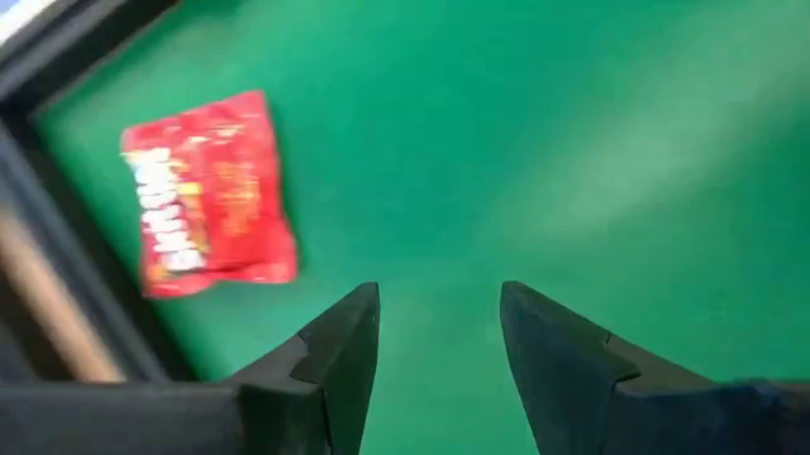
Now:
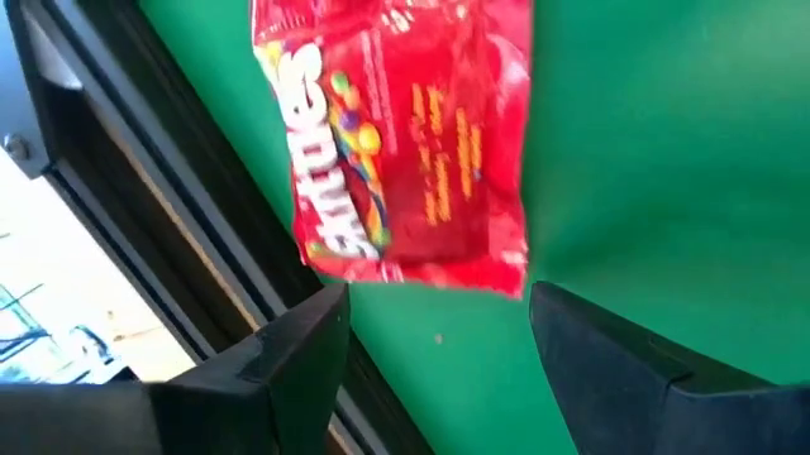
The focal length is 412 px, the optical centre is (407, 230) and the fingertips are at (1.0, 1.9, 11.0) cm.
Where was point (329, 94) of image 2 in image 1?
[171, 167]
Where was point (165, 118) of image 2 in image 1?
[57, 197]
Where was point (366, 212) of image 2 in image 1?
[194, 229]
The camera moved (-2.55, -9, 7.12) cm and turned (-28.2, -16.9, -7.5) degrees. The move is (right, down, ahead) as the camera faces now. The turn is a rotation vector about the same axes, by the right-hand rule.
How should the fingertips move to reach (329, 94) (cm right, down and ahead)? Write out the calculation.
In image 1: (171, 167)
Lens distortion: small
Without the rotation = (171, 167) rotated by (28.2, 16.9, 7.5) degrees = (304, -83)
Parallax in y = -83 - 94 = -177 px
Pixels from centre = -83 - 230 = -313 px
Depth = (focal length * move down - pixels from centre * move ahead) / parallax = (412 * (-9) - (-313) * 7.12) / (-177) = (-3708 - (-2228.56)) / (-177) = -1479.44 / (-177) = 8.4 cm
Right of the camera = (x - centre x) * depth / focal length = (329 - 407) * 8.4 / 412 = -1.6 cm
Down from the camera = (y - centre y) * depth / focal length = (94 - 230) * 8.4 / 412 = -2.8 cm
Offset = (right, down, depth) - fingertips = (-1.6, -2.8, 8.4) - (1.0, 1.9, 11.0) = (-2.6, -4.7, -2.6) cm
Between the fingers? no
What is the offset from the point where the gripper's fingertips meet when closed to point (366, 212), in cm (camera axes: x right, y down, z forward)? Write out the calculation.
In image 1: (194, 229)
Lens distortion: small
Without the rotation = (194, 229) rotated by (28.2, 16.9, 7.5) degrees = (330, -4)
Parallax in y = -4 - 212 = -216 px
Pixels from centre = -4 - 230 = -234 px
Depth = (focal length * move down - pixels from centre * move ahead) / parallax = (412 * (-9) - (-234) * 7.12) / (-216) = (-3708 - (-1666.08)) / (-216) = -2041.92 / (-216) = 9.5 cm
Right of the camera = (x - centre x) * depth / focal length = (366 - 407) * 9.5 / 412 = -0.9 cm
Down from the camera = (y - centre y) * depth / focal length = (212 - 230) * 9.5 / 412 = -0.4 cm
Offset = (right, down, depth) - fingertips = (-0.9, -0.4, 9.5) - (1.0, 1.9, 11.0) = (-1.9, -2.3, -1.5) cm
Between the fingers? no
